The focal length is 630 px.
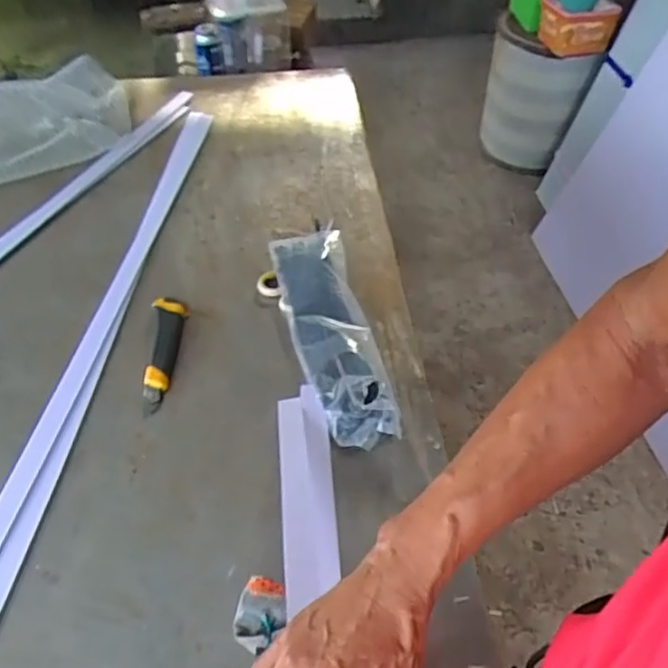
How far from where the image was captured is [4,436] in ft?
2.267

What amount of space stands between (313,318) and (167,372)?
18.5 centimetres

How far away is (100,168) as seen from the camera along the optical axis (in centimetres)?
101.7

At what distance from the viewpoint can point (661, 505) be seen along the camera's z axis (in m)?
1.410

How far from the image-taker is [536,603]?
4.277ft

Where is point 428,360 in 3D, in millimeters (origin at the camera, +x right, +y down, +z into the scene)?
(263, 74, 1750)

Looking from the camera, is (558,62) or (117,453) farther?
(558,62)

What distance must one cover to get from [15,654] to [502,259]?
180.6 centimetres

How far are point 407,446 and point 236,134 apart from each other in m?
0.658

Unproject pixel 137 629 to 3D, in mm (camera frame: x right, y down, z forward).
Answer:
(-172, 258, 549)

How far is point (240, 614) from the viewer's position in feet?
1.778

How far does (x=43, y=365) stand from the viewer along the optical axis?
2.388 ft

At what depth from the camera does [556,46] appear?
1973 millimetres

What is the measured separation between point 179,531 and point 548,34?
76.47 inches

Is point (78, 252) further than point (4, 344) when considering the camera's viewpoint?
Yes

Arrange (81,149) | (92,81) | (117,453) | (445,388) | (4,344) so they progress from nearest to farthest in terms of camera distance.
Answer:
(117,453)
(4,344)
(81,149)
(92,81)
(445,388)

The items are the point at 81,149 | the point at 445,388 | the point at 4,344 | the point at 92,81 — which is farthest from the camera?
the point at 445,388

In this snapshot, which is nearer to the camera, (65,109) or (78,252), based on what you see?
(78,252)

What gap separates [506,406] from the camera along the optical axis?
40.9 cm

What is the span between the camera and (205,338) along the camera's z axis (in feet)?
2.543

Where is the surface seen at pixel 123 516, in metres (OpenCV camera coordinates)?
(-0.208, 0.181, 0.623)

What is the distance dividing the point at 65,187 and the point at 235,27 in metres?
0.616

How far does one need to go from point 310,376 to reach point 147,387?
0.187m
